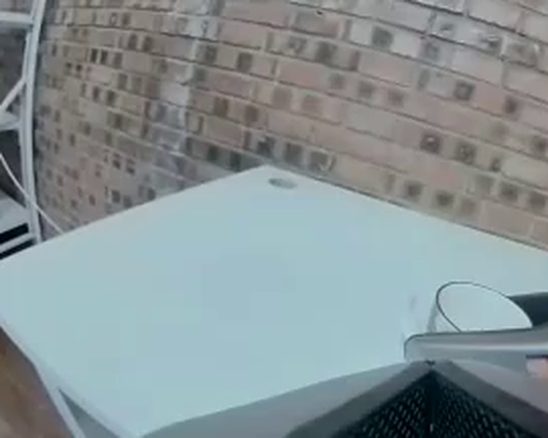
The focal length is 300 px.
Along the optical axis, the spot at pixel (185, 264) lies beyond the spot at pixel (163, 363) by 12 centimeters.
Along the optical axis, the spot at pixel (167, 248) lies beyond the spot at pixel (165, 301) by 8 centimeters.
Along the optical axis, the spot at pixel (291, 61) lies beyond the spot at pixel (224, 400) by 45 centimeters.
The camera depth at the spot at pixel (425, 82) is 53 centimeters.
The estimated distance from the spot at pixel (163, 363) to the spot at pixel (224, 400) is 5 centimeters.
